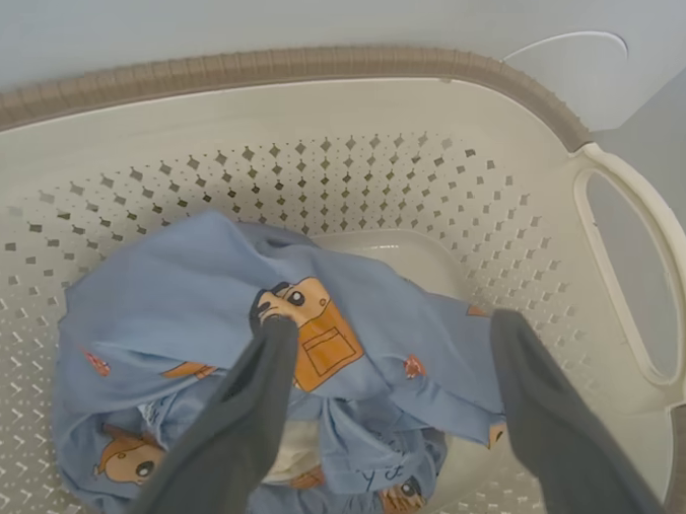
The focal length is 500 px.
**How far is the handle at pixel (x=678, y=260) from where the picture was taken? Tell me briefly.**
6.5in.

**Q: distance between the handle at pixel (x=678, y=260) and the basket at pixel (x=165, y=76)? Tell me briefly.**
Estimated: 7.8in.

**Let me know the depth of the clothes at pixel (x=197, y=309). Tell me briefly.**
The depth is 8.1in.

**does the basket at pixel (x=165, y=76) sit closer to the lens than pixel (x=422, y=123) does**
Yes

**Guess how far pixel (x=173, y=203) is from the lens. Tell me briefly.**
Its depth is about 9.6in.

